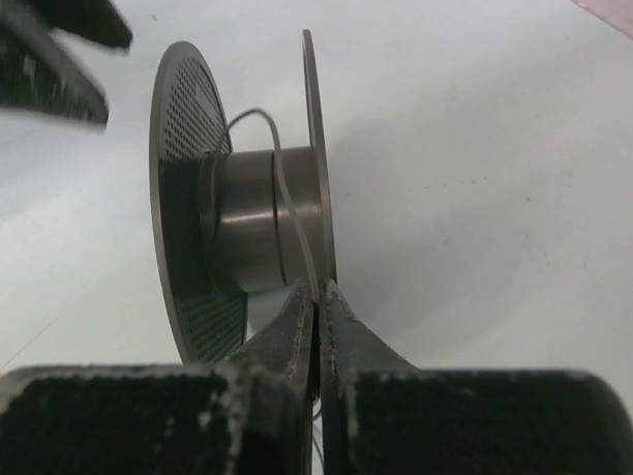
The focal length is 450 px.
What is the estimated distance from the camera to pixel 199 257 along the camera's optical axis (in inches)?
8.22

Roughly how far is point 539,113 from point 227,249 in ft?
1.183

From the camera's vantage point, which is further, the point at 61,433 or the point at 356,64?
the point at 356,64

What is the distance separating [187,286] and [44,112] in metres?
0.087

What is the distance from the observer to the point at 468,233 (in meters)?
0.365

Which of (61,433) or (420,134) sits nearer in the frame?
(61,433)

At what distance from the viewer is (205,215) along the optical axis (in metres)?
0.214

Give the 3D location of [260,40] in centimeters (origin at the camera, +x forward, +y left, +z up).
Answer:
(50.5, 6.4, 22.4)

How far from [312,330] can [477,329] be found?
256mm

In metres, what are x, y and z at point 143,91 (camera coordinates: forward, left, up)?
(0.470, 0.184, 0.155)

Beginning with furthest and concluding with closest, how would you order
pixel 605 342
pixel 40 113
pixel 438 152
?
1. pixel 438 152
2. pixel 605 342
3. pixel 40 113

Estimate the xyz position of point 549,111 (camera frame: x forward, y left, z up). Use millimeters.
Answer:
(432, -228, 124)

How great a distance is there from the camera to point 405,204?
15.04 inches

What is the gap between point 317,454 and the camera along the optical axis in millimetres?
61

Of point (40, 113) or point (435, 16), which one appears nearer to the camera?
point (40, 113)

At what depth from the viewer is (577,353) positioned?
311 millimetres

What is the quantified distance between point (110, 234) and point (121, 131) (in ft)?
0.397

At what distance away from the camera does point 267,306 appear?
33.9 centimetres

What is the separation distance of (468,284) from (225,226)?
8.19 inches

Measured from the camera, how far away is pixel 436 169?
1.313 ft

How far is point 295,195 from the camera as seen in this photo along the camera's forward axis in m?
0.211

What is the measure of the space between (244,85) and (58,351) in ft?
1.000

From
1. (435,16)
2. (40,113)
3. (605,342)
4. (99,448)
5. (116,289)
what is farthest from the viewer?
(435,16)
